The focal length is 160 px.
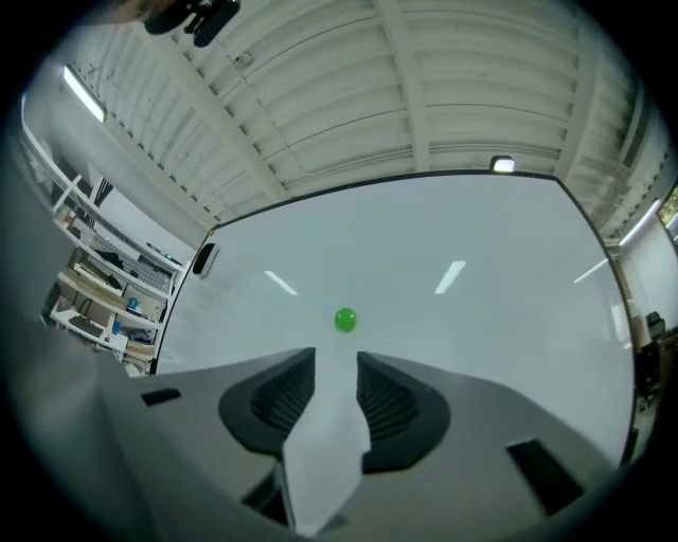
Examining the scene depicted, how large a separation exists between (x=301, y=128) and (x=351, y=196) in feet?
4.54

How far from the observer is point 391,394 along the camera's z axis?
0.07 meters

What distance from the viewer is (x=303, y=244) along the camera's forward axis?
0.32 metres

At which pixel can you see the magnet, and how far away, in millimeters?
(343, 319), 204 millimeters

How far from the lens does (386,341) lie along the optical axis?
18.0 centimetres

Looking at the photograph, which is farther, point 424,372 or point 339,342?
point 339,342

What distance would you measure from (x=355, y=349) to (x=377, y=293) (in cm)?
7.9

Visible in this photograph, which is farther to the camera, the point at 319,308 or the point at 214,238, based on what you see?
the point at 214,238

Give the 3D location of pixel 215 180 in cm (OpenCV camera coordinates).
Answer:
(-161.3, -116.4, 162.5)

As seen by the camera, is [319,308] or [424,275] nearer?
[424,275]

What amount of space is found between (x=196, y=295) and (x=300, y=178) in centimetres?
163.7

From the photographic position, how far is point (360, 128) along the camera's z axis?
1091 millimetres

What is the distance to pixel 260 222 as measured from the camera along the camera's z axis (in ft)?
1.42

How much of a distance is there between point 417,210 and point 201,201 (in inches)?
119.44

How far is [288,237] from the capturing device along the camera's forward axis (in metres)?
0.34

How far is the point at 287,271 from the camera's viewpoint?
0.959 ft

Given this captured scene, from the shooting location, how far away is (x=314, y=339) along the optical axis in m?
0.21

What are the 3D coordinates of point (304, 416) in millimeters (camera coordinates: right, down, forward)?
(-44, 189, 160)
